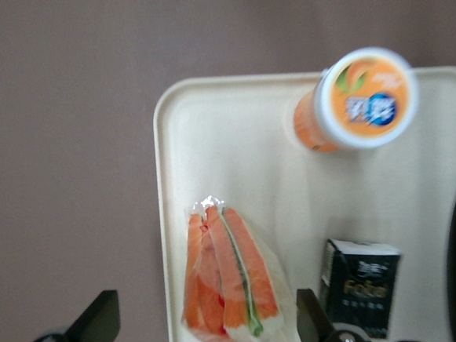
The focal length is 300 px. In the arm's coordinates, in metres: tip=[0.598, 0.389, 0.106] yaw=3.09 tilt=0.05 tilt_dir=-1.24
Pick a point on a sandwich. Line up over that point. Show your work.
Sandwich: pixel (230, 294)
Where the gripper would land: (214, 275)
Gap right in the picture ~ 0.009 m
Gap up in the picture ~ -0.007 m
Picture right, in the arm's axes = (cos(yaw), sin(yaw)) = (cos(3.09), sin(3.09)) = (-0.999, 0.052)
Picture up, in the arm's axes = (-sin(yaw), cos(yaw)) = (-0.052, -0.999)
Move = gap right * picture right + gap up * picture up = 0.009 * (-0.999, 0.052) + (-0.007) * (-0.052, -0.999) = (-0.009, 0.007) m
Target = tip + move = (0.598, 0.389) + (-0.009, 0.007) = (0.589, 0.396) m
Length of the move = sqrt((-0.009)**2 + 0.007**2) = 0.011 m
Lined up before moving (within 0.02 m)? 0.011 < 0.02, so yes
